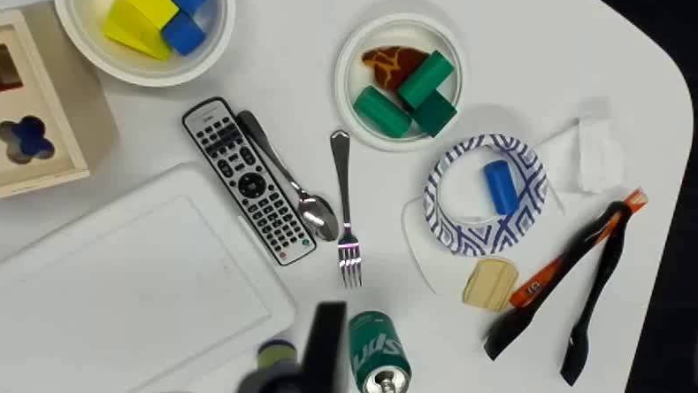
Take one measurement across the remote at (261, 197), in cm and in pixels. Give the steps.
Real size ≈ 20.4 cm
Edges: (198, 104), (302, 257)
Size in the image = √((302 − 198)² + (257 − 104)²) = 185 px
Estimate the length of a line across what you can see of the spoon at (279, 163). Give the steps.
Real size ≈ 18.1 cm
Edges: (240, 111), (336, 239)
Size in the image = √((336 − 240)² + (239 − 111)²) = 160 px
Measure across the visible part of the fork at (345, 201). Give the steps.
Real size ≈ 19.8 cm
Edges: (340, 129), (352, 287)
Size in the image = √((352 − 340)² + (287 − 129)²) = 158 px
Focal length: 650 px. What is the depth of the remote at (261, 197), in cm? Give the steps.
Depth = focal length × real size / size in the image = 650 × 20.4 / 185 = 71.7 cm
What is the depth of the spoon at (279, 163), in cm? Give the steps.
Depth = focal length × real size / size in the image = 650 × 18.1 / 160 = 73.5 cm
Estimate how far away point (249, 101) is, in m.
0.690
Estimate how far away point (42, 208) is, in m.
0.690
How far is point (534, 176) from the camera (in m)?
0.788
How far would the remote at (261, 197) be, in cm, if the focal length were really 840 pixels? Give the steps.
Depth = focal length × real size / size in the image = 840 × 20.4 / 185 = 92.6 cm
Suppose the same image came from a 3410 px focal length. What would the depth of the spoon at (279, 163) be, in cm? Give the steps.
Depth = focal length × real size / size in the image = 3410 × 18.1 / 160 = 385.8 cm
